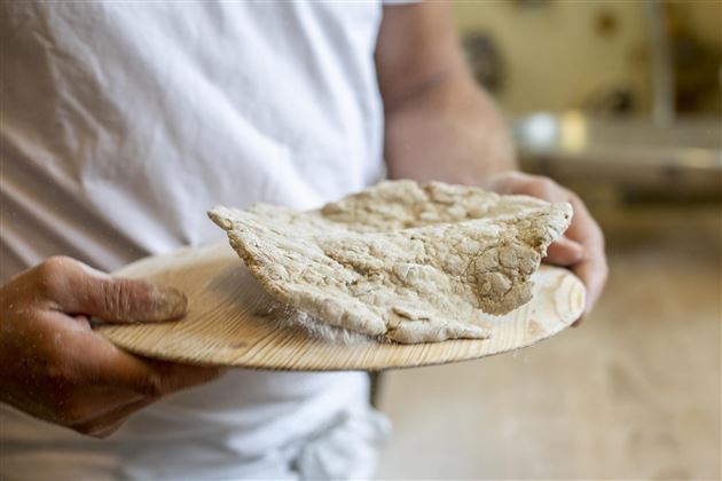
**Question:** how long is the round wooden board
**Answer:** 28.6 centimetres

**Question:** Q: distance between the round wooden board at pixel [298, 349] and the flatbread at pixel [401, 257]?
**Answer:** 9.4 centimetres

